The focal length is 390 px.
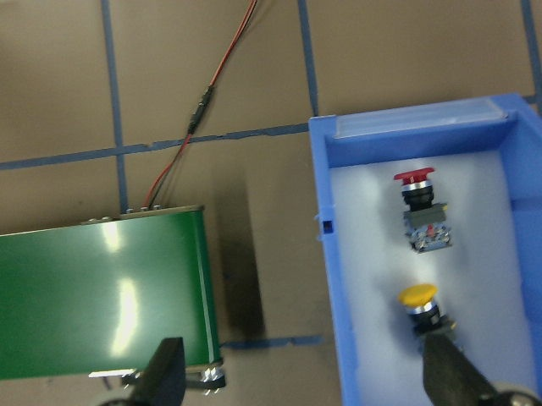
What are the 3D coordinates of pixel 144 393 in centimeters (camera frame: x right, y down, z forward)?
(-3.6, 5.4, 11.0)

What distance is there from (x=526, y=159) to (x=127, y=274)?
0.390 meters

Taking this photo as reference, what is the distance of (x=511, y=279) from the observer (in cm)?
38.7

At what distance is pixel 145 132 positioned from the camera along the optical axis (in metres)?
0.471

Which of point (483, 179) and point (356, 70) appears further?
point (356, 70)

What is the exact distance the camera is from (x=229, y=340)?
1.470 feet

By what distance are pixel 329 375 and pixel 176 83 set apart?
1.240 ft

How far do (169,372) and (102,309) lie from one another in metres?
0.307

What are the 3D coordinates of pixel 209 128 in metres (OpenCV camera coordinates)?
(-0.074, -0.088, 0.461)

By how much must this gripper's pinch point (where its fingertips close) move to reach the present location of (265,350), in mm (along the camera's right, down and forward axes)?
(-20, 109, 283)

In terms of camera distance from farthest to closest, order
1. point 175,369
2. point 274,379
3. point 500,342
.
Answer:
point 274,379
point 500,342
point 175,369

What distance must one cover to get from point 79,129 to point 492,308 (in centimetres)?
50.3

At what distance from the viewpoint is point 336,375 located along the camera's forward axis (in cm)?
43.3

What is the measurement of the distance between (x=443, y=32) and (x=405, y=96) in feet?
0.269

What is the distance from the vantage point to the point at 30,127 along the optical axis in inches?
19.32

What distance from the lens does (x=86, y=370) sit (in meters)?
0.393

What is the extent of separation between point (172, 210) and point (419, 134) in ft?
0.814

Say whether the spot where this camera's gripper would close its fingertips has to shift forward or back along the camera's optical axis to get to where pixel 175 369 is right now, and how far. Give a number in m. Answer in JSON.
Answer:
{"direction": "back", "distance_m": 0.027}

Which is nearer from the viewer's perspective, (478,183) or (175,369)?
(175,369)

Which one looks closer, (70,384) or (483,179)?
(483,179)

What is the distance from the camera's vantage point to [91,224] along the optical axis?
0.399 meters

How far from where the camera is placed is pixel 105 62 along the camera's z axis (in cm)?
48.1

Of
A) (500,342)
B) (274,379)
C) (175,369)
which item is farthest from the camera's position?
(274,379)

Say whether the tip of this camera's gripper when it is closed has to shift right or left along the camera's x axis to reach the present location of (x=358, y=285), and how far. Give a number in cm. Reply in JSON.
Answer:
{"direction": "right", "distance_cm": 7.6}

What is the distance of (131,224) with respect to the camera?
39.3 centimetres

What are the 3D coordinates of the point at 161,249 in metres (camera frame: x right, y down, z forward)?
(-0.110, 0.046, 0.389)

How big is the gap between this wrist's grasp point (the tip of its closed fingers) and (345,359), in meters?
0.156
